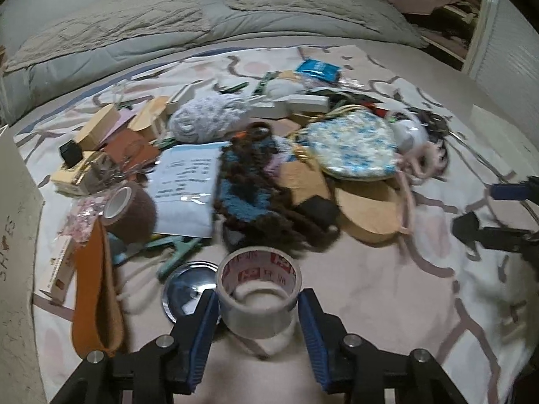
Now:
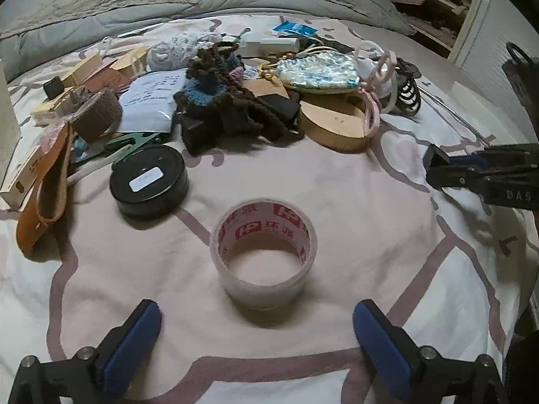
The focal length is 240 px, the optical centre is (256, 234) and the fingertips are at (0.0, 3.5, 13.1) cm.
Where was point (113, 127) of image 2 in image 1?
[150, 229]
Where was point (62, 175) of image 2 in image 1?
[110, 294]
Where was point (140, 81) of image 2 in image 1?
[167, 159]
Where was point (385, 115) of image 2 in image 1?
[416, 187]
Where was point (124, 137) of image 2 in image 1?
[163, 240]
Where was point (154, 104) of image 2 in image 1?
[190, 202]
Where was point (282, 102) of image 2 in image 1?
[322, 205]
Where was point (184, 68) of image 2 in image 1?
[212, 144]
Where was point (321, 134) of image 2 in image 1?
[357, 231]
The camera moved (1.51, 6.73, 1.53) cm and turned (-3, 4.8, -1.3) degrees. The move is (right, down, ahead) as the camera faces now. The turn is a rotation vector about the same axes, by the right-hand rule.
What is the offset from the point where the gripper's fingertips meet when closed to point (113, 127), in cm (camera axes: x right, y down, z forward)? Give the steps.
Same point in image 1: (150, 229)
Lens distortion: too large to triangulate
Depth by eye ≈ 14.8 cm
Right of the camera ≈ -11.1 cm
Down from the camera ≈ -8.2 cm
Offset = (right, down, depth) − fingertips = (-11.1, -8.2, 14.8) − (0.0, 3.5, 13.1) = (-11.1, -11.7, 1.7) cm
Between the fingers? no
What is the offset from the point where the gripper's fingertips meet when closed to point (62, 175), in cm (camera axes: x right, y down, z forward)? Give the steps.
Same point in image 1: (110, 294)
Lens distortion: too large to triangulate
Depth by eye ≈ 11.1 cm
Right of the camera ≈ -12.2 cm
Down from the camera ≈ -3.7 cm
Offset = (right, down, depth) − fingertips = (-12.2, -3.7, 11.1) − (0.0, 3.5, 13.1) = (-12.2, -7.2, -2.0) cm
Between the fingers? no
